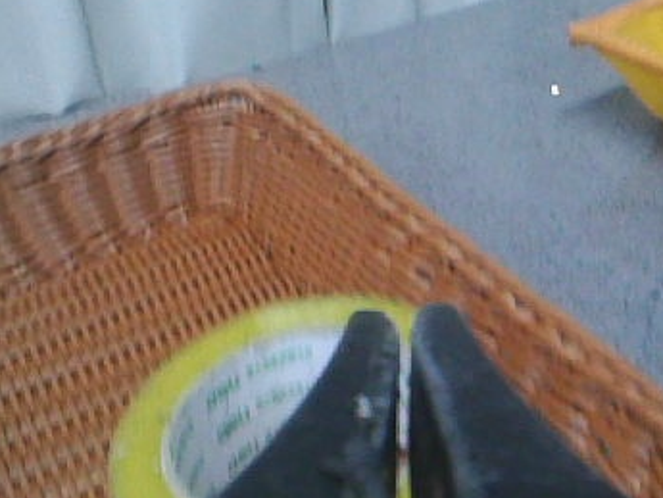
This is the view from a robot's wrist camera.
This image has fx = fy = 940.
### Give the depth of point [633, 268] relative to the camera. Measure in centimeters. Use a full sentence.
In camera coordinates, point [633, 268] has a depth of 42.6cm.

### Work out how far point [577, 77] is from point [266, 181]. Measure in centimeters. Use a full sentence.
Point [577, 77] and point [266, 181] are 24.8cm apart.

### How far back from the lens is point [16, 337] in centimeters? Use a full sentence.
From the lens, point [16, 337] is about 41.7cm away.

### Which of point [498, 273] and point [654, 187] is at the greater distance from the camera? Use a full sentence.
Comparing how far point [498, 273] and point [654, 187] are from the camera, the farther is point [654, 187].

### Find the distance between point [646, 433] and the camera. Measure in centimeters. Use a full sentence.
In this image, the depth of point [646, 433] is roughly 26.8cm.

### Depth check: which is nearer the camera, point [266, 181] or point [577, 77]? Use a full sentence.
Depth-wise, of point [266, 181] and point [577, 77], the nearer is point [266, 181].

